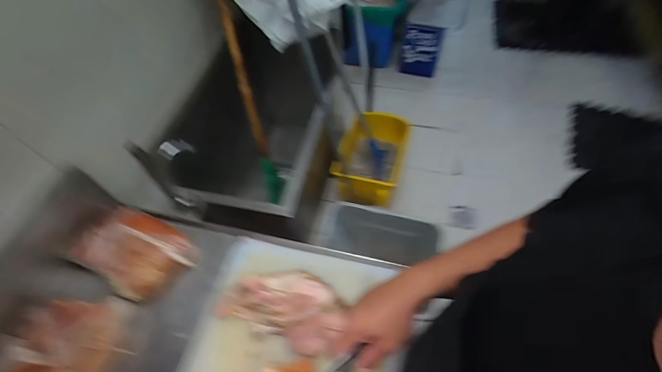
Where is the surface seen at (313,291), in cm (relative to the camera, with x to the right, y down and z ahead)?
(-3.0, 18.7, 59.1)

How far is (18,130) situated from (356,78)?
165.1 cm

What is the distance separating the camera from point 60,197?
63.7 cm

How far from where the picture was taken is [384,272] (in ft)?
2.043

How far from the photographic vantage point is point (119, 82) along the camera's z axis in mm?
1113

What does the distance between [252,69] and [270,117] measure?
0.863 feet

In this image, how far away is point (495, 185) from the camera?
1.634m

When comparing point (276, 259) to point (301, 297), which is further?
point (276, 259)

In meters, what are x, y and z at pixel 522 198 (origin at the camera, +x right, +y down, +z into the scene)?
(0.941, 0.061, 1.644)

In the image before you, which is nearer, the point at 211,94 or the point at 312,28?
the point at 312,28

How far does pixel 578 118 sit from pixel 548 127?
0.180 meters

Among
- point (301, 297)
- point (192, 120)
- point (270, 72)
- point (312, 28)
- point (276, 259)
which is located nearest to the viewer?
point (301, 297)

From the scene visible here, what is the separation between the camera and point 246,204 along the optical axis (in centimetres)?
89.6

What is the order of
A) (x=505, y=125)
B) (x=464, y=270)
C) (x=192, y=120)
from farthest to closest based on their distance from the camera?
(x=505, y=125)
(x=192, y=120)
(x=464, y=270)

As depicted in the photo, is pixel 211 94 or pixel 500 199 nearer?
pixel 211 94

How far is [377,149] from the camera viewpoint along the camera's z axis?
157.5 cm

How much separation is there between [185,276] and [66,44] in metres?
0.867

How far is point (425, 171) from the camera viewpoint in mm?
1669

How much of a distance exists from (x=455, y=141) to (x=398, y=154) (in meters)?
0.384

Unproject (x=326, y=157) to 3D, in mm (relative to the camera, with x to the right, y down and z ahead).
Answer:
(-17, -126, 1460)

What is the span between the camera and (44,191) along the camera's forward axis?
2.013 feet

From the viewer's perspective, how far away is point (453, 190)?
5.351 ft

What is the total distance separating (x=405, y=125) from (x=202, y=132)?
89.7 centimetres
